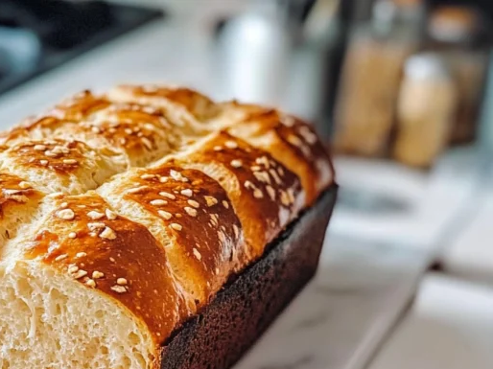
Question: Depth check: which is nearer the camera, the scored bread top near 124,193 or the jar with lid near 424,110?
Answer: The scored bread top is closer to the camera.

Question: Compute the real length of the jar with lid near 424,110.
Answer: 8.3 cm end to end.

